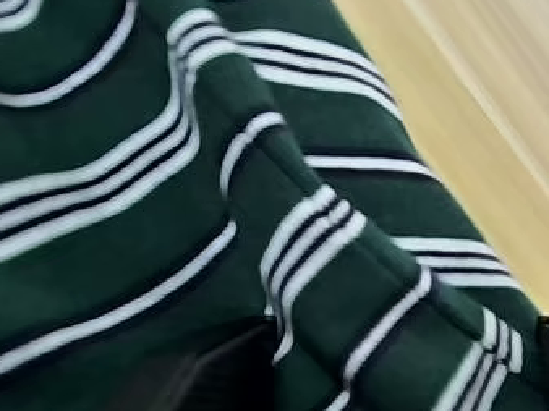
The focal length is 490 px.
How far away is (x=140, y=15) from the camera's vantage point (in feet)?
0.390

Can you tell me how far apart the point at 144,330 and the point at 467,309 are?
6.1cm

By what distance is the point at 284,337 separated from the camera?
94 mm

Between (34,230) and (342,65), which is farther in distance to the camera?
(342,65)

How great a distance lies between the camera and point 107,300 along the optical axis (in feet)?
0.298

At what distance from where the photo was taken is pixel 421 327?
89 mm

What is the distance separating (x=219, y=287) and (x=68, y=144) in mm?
38

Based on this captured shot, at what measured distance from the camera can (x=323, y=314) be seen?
0.297 feet

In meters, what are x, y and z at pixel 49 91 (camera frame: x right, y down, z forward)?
(-0.042, -0.021, 0.109)

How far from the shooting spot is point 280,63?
0.130 meters

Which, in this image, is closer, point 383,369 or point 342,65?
point 383,369

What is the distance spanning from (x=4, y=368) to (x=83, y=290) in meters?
0.017

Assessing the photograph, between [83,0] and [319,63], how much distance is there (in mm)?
52

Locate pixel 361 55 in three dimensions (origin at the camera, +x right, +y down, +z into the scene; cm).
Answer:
(2.4, -3.9, 13.7)

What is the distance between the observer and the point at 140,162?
104mm

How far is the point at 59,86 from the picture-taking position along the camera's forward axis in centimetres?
11.0

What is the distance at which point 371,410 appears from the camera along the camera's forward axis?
8.6 cm

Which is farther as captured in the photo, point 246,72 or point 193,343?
point 246,72

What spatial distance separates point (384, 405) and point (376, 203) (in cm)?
4.9

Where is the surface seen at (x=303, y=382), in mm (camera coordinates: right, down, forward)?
(5, 34, 90)

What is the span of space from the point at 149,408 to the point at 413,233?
73 mm
